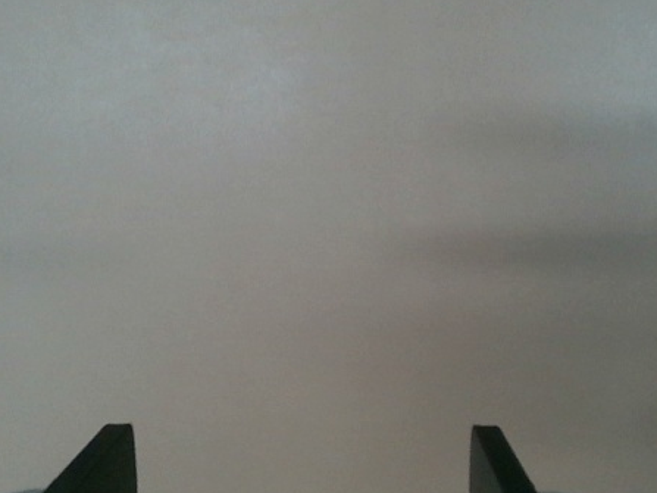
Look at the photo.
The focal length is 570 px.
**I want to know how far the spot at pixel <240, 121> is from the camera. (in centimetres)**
about 50.9cm

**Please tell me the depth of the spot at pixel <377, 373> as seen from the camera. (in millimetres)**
about 551mm

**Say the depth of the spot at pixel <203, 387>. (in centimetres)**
about 57.2cm

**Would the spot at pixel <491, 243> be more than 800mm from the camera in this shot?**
no

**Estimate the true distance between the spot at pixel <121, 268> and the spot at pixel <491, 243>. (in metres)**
about 0.350m

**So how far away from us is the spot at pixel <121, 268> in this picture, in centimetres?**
about 55.1cm

